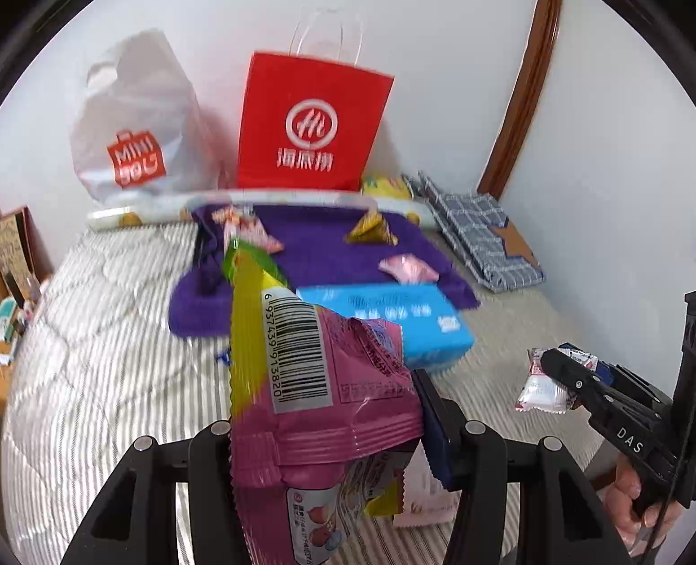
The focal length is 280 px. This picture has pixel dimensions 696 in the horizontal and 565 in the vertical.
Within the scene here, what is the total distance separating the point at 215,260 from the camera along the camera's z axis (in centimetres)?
30.3

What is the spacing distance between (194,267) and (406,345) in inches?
8.50

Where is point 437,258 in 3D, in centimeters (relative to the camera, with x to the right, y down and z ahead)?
(12.9, -3.6, 38.4)

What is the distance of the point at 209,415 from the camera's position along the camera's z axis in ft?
0.590

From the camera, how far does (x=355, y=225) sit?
44.8cm

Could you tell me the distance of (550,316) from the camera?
0.435 meters

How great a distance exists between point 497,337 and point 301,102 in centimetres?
45.4

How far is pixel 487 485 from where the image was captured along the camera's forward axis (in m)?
0.046

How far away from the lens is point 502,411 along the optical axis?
24.6cm

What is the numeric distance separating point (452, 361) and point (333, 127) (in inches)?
15.32

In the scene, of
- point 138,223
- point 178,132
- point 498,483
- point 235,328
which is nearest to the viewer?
point 498,483

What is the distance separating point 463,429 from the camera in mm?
70

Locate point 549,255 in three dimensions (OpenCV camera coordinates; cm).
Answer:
(52.1, -8.1, 57.4)

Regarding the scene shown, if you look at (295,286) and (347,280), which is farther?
(347,280)

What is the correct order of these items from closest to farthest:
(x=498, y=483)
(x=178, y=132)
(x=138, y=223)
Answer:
(x=498, y=483), (x=178, y=132), (x=138, y=223)

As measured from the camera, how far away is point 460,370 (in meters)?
0.280

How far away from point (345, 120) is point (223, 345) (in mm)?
383

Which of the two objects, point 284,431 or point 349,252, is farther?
point 349,252

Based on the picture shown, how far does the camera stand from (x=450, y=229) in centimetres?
49.6

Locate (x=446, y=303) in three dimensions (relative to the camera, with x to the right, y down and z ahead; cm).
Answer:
(10.0, 2.0, 26.9)

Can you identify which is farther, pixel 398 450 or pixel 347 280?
pixel 347 280

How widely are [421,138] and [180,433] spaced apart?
712 mm

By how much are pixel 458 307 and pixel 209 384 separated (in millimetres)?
318
